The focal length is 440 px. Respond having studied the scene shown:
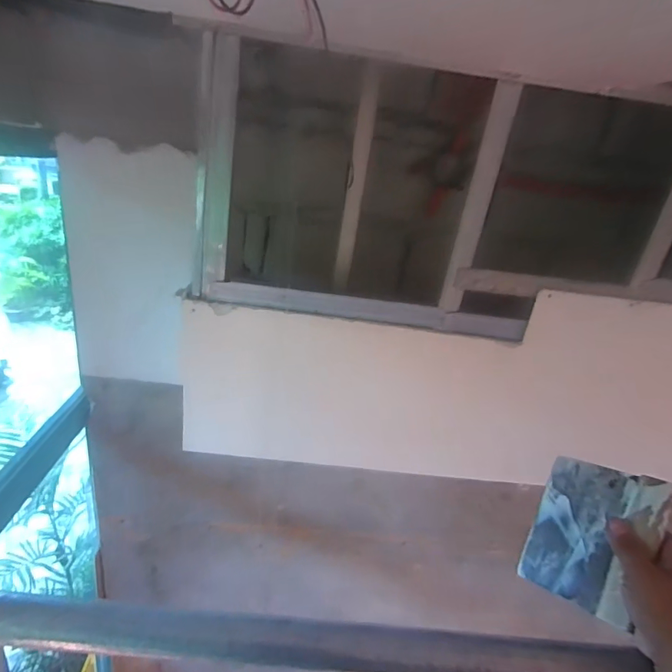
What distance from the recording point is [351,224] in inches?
40.67

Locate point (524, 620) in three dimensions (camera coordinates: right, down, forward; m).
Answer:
(0.712, 1.086, 1.657)

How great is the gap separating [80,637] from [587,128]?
1337 mm

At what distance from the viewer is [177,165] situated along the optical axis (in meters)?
1.145

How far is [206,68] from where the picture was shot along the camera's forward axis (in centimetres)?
80.6

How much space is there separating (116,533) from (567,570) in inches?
63.13

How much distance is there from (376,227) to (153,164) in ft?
2.049

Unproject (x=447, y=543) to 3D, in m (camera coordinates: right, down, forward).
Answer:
(0.451, 0.849, 1.778)

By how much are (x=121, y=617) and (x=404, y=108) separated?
124.0 cm

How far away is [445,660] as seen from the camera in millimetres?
368

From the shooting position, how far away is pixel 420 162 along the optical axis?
1.266 m

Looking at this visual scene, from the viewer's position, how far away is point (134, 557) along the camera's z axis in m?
1.573

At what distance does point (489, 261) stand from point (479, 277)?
511mm

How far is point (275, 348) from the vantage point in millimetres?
998

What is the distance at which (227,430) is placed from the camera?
103.5 centimetres

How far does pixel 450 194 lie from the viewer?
1.294 metres

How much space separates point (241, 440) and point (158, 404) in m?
0.622

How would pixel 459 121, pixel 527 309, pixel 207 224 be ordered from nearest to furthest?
pixel 207 224, pixel 527 309, pixel 459 121

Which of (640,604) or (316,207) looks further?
(316,207)

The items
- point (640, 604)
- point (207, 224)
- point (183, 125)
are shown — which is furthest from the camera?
point (183, 125)

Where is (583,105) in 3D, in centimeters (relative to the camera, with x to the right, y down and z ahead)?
(56.5, -52.8, 112.6)

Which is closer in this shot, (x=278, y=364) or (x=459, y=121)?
(x=278, y=364)

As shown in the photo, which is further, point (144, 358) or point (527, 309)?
point (144, 358)
